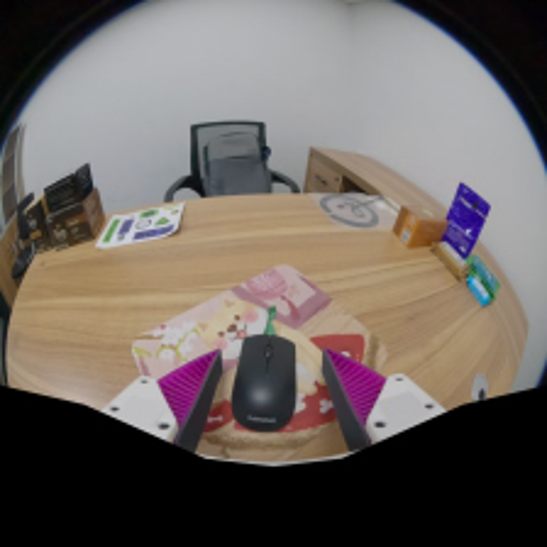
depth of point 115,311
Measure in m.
0.235 metres
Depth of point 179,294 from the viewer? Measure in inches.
10.7 inches
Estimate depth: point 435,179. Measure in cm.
78.4 centimetres
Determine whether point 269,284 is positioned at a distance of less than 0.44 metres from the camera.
yes
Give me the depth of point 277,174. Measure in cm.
105.0 centimetres
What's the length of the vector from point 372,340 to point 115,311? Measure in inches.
13.7 inches
